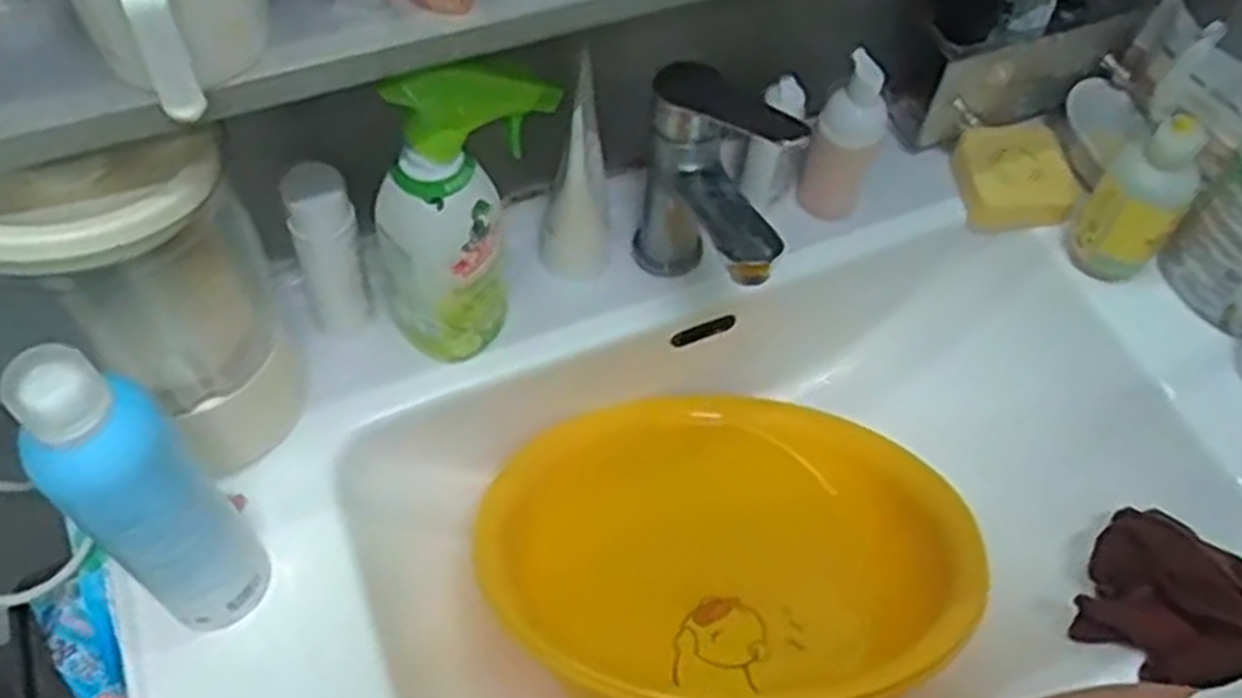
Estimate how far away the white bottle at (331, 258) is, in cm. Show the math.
Edge pixels: (304, 161), (357, 330)
Physical size ≈ 11.2 cm
Size in the image = √((357 − 304)² + (330 − 161)²) = 177 px
Focal length ≈ 1030 px
Distance from the camera = focal length × physical size ÷ size in the image = 1030 × 11.2 ÷ 177 = 65.2 cm
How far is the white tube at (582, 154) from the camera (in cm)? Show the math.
Edge pixels: (584, 46), (564, 278)
Physical size ≈ 15.7 cm
Size in the image = √((584 − 564)² + (278 − 46)²) = 233 px
Distance from the camera = focal length × physical size ÷ size in the image = 1030 × 15.7 ÷ 233 = 69.4 cm
